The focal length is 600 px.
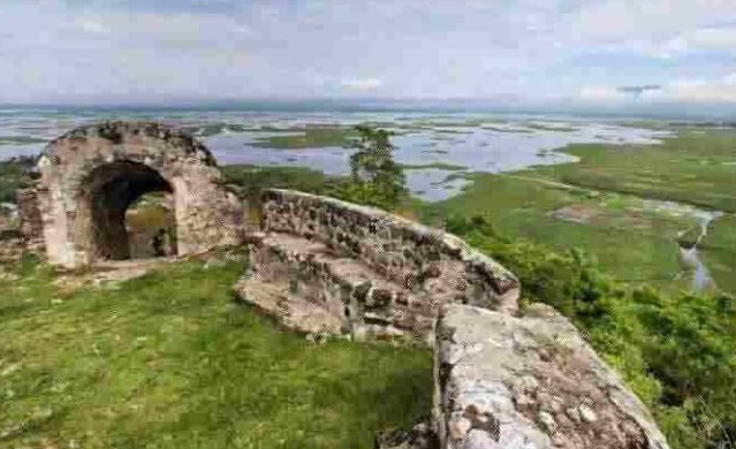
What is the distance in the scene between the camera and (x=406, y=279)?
779 centimetres

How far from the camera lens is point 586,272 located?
2182cm

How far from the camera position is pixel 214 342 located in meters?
8.12

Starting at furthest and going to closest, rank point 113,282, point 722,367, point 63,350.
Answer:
point 722,367
point 113,282
point 63,350

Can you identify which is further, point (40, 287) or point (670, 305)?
point (670, 305)

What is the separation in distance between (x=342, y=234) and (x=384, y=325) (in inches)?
81.3

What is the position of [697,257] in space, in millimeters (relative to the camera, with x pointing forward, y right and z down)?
(43022, 23777, 2369)

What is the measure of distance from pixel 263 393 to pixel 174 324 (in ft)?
8.91

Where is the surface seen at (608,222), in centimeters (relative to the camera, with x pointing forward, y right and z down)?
(5161, 2081, -15)

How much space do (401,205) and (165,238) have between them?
2837cm

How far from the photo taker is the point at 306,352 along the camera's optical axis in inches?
299

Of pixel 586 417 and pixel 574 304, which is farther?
pixel 574 304

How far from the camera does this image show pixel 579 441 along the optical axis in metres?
3.50

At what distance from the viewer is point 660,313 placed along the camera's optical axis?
804 inches

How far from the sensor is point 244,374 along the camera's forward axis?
7.14 metres

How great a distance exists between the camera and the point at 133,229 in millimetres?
24581

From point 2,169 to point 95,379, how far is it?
81.1 meters

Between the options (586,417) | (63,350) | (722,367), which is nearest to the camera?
(586,417)

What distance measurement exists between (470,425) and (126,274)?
9630mm

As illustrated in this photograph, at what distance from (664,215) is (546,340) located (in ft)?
185

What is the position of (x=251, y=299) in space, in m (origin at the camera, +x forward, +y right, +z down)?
(9.35, -1.80, 1.17)

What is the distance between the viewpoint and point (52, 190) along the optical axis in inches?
488

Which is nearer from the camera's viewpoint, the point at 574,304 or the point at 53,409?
the point at 53,409
